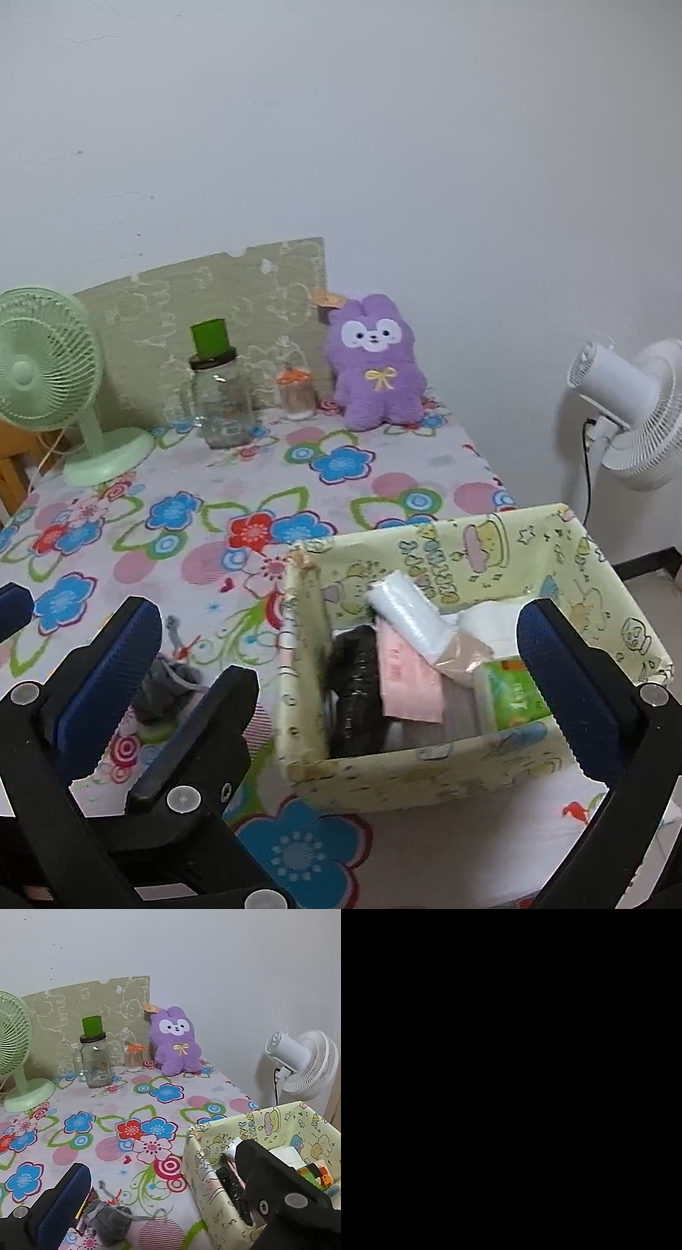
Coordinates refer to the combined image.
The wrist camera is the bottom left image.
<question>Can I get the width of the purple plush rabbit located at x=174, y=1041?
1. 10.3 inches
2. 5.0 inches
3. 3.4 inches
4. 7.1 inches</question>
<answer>2</answer>
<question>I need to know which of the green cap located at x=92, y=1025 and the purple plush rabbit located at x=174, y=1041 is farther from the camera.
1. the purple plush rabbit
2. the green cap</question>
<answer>1</answer>
